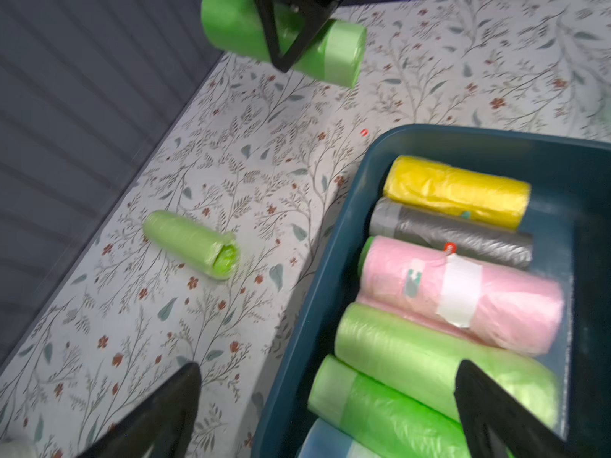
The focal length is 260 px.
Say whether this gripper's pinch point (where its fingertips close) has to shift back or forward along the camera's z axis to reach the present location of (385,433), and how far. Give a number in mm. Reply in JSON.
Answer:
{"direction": "forward", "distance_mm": 69}

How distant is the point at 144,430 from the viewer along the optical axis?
0.233ft

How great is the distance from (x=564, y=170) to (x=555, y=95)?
156 mm

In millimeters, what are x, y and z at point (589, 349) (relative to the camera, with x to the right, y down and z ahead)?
(236, 94, 195)

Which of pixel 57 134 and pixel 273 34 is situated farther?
pixel 57 134

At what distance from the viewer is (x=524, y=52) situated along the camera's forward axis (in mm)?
348

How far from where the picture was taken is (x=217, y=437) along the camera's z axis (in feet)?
0.896

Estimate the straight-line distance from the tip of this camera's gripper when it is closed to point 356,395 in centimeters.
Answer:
10.7

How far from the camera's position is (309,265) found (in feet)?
1.052

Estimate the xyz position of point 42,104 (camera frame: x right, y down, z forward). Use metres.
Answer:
(-0.386, -0.173, 0.412)

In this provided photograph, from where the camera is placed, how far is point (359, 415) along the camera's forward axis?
0.174 m

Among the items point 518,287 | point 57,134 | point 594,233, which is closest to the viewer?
point 518,287

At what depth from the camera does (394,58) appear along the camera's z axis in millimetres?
429

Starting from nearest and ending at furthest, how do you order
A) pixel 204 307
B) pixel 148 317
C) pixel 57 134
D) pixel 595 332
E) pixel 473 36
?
pixel 595 332, pixel 204 307, pixel 148 317, pixel 473 36, pixel 57 134

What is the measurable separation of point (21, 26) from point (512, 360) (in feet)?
2.138

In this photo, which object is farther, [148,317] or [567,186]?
[148,317]

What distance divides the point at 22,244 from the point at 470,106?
69.1cm

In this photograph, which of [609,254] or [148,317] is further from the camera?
[148,317]

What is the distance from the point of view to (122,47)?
47.7cm

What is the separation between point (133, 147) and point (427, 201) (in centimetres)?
54.6

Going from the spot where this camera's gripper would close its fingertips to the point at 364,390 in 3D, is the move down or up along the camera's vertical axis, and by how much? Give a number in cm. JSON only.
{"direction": "down", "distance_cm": 5.7}

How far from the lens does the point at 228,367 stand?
300 millimetres

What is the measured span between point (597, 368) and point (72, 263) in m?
0.710

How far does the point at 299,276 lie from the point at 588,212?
1.004 feet

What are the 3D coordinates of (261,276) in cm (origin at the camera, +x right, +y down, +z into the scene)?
(-5.4, 5.6, 33.5)

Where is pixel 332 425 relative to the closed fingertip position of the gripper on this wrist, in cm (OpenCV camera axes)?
(1.2, 8.1, 8.7)

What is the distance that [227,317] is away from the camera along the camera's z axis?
32.7 centimetres
